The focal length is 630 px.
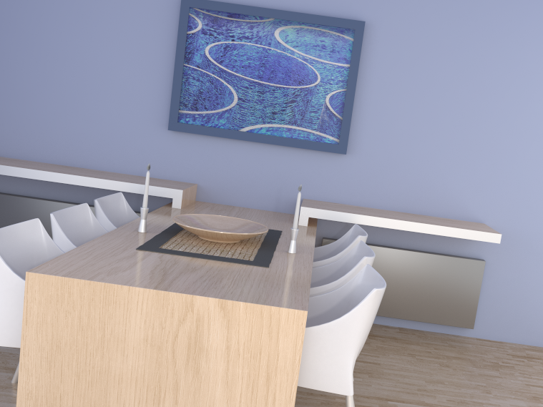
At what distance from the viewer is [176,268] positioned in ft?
8.48

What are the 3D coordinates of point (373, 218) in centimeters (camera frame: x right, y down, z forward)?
(66, 10, 403)

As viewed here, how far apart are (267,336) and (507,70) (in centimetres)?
297

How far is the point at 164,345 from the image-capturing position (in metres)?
2.27

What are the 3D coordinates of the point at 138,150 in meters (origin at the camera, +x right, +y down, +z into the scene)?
(-0.94, -0.37, 4.58)

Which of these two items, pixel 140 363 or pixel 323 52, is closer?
pixel 140 363

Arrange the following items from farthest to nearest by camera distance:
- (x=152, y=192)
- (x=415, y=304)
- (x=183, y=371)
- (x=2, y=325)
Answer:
1. (x=415, y=304)
2. (x=152, y=192)
3. (x=2, y=325)
4. (x=183, y=371)

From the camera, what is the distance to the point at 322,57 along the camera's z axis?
432cm

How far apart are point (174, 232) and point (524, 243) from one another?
100 inches

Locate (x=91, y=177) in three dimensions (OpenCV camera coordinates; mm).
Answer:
(-1163, -170, 4186)

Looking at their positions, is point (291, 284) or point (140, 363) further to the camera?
point (291, 284)

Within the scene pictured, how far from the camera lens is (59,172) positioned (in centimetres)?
420

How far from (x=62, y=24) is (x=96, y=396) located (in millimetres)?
3045

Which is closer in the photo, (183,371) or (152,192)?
(183,371)

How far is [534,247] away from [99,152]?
3178 millimetres

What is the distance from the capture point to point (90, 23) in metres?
4.51

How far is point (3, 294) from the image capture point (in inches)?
97.2

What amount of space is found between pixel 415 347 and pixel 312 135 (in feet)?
5.23

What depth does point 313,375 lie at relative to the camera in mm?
2399

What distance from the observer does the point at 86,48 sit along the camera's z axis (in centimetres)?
453

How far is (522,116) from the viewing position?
4319 millimetres

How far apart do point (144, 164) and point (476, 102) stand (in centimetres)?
237

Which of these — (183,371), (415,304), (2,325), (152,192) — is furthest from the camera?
(415,304)
